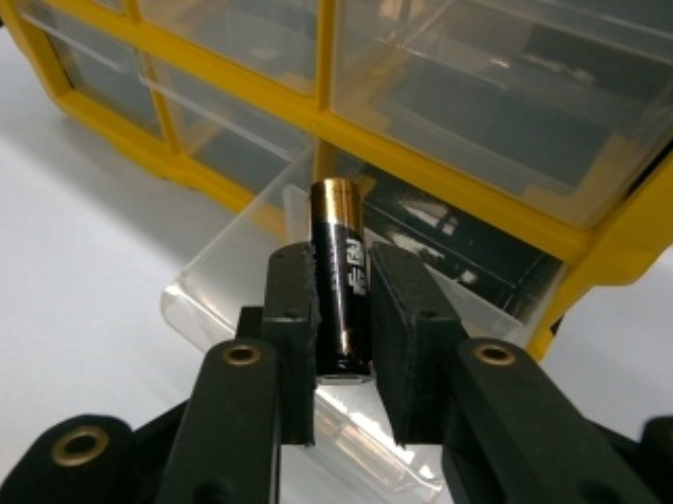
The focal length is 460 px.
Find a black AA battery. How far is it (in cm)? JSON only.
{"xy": [335, 212], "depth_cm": 9.4}
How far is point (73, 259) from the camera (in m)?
0.304
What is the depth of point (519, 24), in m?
0.130
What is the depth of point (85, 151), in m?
0.360
